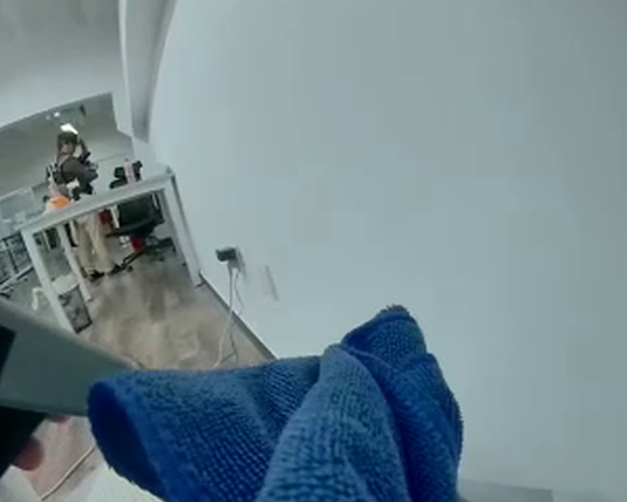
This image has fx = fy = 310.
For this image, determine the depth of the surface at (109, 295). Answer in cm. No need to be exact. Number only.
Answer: 241
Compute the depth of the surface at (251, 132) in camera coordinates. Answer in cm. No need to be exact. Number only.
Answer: 64
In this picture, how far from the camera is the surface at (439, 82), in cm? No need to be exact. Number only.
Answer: 24
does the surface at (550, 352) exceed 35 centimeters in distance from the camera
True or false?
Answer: false
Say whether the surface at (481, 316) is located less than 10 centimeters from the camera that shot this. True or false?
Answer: false
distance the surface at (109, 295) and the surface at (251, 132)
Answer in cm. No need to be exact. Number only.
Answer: 236
